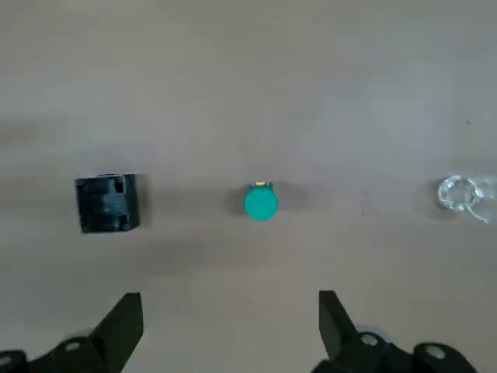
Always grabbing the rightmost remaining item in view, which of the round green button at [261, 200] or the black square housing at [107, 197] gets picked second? the black square housing
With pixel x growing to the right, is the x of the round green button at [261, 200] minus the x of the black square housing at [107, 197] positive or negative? positive
